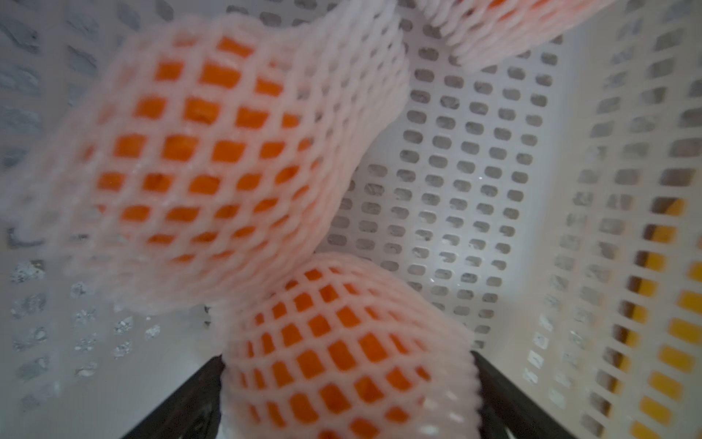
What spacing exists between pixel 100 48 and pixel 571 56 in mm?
209

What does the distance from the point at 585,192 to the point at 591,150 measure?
0.019 metres

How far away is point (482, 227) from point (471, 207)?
1.3cm

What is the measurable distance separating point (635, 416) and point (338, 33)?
0.533 ft

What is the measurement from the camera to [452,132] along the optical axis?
130 mm

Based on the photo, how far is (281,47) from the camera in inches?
2.58

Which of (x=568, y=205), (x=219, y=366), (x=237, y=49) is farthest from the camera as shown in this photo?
(x=568, y=205)

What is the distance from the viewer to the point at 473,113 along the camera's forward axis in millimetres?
129

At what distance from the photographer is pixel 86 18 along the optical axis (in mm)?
90

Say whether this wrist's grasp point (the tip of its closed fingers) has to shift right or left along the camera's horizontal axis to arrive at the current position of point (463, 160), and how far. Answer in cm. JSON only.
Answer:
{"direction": "right", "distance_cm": 6.4}

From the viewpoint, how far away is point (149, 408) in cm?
14.5

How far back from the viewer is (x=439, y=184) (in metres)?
0.134

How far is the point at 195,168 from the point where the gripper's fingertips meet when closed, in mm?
81

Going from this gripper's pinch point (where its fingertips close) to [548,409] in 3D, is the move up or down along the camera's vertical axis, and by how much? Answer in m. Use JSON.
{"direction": "down", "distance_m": 0.037}

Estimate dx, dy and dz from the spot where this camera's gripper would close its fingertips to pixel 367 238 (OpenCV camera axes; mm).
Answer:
(12, -43, 42)

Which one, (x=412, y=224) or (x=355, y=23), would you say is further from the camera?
(x=412, y=224)

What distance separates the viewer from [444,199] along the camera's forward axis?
0.445 feet

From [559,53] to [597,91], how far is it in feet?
0.083

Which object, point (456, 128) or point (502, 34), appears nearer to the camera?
point (502, 34)

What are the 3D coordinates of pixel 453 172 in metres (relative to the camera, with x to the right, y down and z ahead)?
(0.059, -0.027, 0.133)

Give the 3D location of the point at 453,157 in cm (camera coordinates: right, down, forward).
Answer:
(5.9, -3.4, 13.2)

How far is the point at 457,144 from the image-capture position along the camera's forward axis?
13.1cm

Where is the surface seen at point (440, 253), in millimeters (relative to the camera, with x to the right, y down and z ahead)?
(55, 16, 141)

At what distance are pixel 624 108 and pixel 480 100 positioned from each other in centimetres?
5.6

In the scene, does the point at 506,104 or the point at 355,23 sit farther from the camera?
the point at 506,104

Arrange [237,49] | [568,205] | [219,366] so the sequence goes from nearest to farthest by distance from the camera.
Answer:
[237,49] → [219,366] → [568,205]

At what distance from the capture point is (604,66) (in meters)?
0.114
